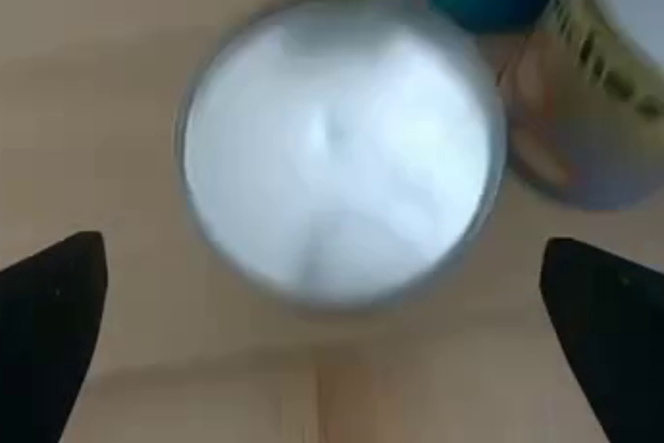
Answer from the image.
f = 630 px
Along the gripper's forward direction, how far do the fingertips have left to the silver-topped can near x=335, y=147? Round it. 1 in.
